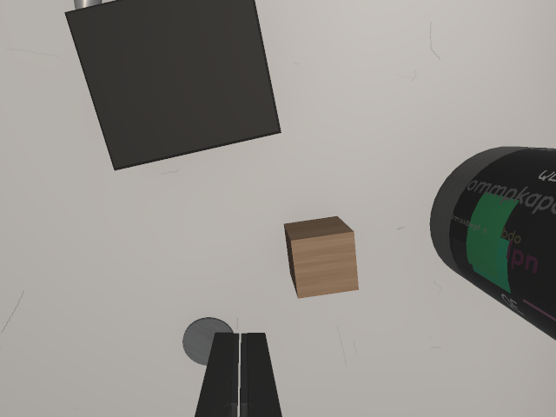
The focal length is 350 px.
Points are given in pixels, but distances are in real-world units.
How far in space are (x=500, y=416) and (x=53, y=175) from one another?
0.793 feet

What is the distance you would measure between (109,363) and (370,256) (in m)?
0.131

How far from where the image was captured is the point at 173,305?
6.07 inches

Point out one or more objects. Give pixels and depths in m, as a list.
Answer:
- coin [202, 338]: 0.157 m
- block [175, 76]: 0.107 m

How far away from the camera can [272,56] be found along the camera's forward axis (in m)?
0.135

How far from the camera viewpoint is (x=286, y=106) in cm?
14.0

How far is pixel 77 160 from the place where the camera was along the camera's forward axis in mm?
136

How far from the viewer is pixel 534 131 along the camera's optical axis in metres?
0.152

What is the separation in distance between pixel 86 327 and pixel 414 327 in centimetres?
15.2

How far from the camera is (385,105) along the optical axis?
14.4 centimetres

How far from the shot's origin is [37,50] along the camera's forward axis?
4.96 inches

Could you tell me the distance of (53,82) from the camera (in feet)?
0.423

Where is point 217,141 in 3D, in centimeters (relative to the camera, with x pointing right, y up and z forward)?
(-2.0, 2.2, 11.3)

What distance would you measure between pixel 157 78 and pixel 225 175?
48 millimetres

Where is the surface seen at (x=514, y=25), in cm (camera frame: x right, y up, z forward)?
(9.2, 7.1, 14.2)
